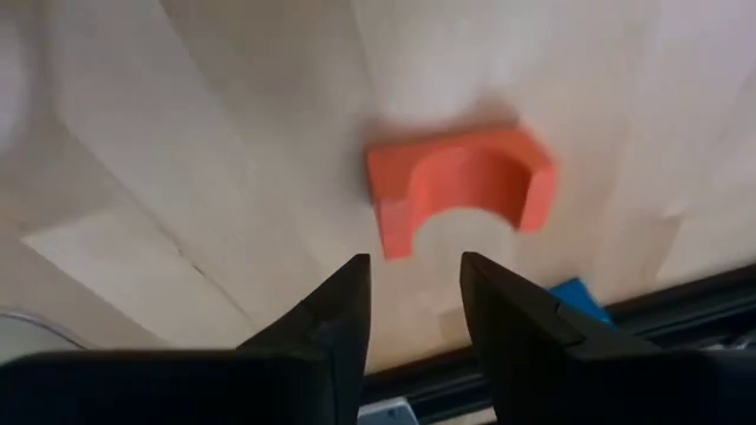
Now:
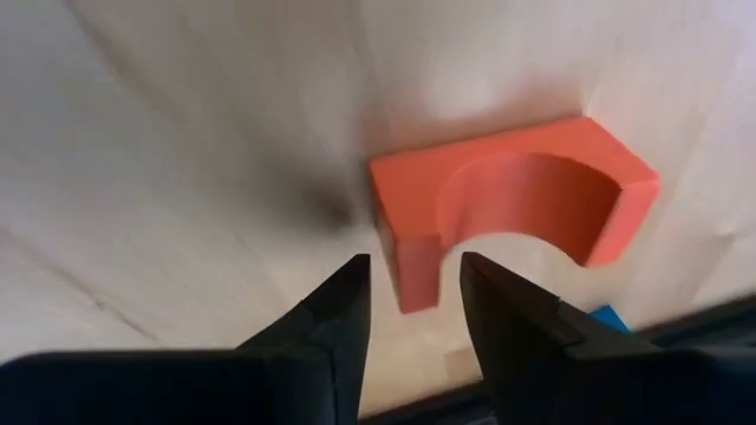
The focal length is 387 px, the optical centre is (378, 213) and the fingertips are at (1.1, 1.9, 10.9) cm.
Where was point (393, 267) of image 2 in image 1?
[380, 228]
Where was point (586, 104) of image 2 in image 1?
[520, 114]
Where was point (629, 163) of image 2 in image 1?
[539, 156]
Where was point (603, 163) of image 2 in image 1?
[523, 156]
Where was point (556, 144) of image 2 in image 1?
[495, 141]
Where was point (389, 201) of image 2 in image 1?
[377, 179]
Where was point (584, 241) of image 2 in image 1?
[514, 213]
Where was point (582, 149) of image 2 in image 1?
[513, 145]
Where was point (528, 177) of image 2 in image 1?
[478, 164]
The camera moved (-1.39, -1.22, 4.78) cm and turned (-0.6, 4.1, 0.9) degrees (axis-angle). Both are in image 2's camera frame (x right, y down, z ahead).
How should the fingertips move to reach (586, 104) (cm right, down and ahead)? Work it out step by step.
Same point in image 1: (520, 114)
Lens distortion: small
Without the rotation = (520, 114) rotated by (0.6, -4.1, -0.9) degrees = (488, 110)
Disparity in x = 488 - 586 = -98 px
Pixels from centre = 488 - 378 = 110 px
Depth = (focal length × move right - pixels from centre × move ahead) / disparity = (387 × (-1.39) - 110 × 4.78) / (-98) = (-537.93 - 525.8) / (-98) = -1063.73 / (-98) = 10.9 cm
Right of the camera = (x - centre x) × depth / focal length = (586 - 378) × 10.9 / 387 = 5.9 cm
Down from the camera = (y - centre y) × depth / focal length = (104 - 213) × 10.9 / 387 = -3.1 cm
Offset = (right, down, depth) - fingertips = (5.9, -3.1, 10.9) - (1.1, 1.9, 10.9) = (4.8, -5.0, 0.0) cm
If I closed now, would that point be between the fingertips? no
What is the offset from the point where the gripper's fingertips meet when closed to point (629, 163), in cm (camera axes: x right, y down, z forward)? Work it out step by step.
Same point in image 1: (539, 156)
Lens distortion: small
Without the rotation = (539, 156) rotated by (0.6, -4.1, -0.9) degrees = (507, 151)
Disparity in x = 507 - 629 = -122 px
Pixels from centre = 507 - 378 = 129 px
Depth = (focal length × move right - pixels from centre × move ahead) / disparity = (387 × (-1.39) - 129 × 4.78) / (-122) = (-537.93 - 616.62) / (-122) = -1154.55 / (-122) = 9.5 cm
Right of the camera = (x - centre x) × depth / focal length = (629 - 378) × 9.5 / 387 = 6.2 cm
Down from the camera = (y - centre y) × depth / focal length = (163 - 213) × 9.5 / 387 = -1.2 cm
Offset = (right, down, depth) - fingertips = (6.2, -1.2, 9.5) - (1.1, 1.9, 10.9) = (5.1, -3.1, -1.4) cm
If I closed now, would that point be between the fingertips? no
